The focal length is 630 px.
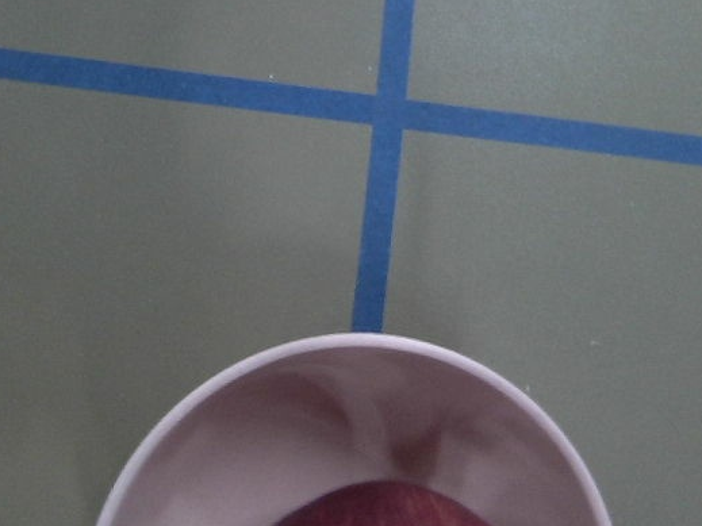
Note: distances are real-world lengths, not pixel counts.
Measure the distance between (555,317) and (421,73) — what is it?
0.09 meters

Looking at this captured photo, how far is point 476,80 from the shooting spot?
0.680ft

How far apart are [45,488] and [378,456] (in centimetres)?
10.2

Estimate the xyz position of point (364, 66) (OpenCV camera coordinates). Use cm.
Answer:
(0.4, -6.4, 20.5)

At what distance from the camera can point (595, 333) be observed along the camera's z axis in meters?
0.20

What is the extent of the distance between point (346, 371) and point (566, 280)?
0.265 ft

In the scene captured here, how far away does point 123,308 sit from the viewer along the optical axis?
0.20m

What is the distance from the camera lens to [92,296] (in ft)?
0.64

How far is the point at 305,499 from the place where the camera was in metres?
0.18

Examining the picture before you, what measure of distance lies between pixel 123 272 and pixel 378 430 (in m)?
0.09

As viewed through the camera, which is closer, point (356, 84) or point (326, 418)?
point (326, 418)

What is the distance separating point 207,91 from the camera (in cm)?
20.0

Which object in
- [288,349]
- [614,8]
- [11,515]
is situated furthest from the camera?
[614,8]

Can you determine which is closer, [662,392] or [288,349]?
[288,349]

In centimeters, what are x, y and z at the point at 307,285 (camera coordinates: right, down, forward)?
(-1.4, 0.7, 19.9)

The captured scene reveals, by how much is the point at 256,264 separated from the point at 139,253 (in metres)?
0.04

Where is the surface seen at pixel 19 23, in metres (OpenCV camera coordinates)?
(-0.107, -0.077, 0.197)

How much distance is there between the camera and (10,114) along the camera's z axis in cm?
19.5

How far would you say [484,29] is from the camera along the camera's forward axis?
20.9 centimetres

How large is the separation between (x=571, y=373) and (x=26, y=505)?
17.4cm

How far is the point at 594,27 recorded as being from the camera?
0.694ft

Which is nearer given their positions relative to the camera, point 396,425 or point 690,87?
point 396,425

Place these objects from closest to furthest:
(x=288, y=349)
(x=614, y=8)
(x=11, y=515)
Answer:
(x=288, y=349) → (x=11, y=515) → (x=614, y=8)
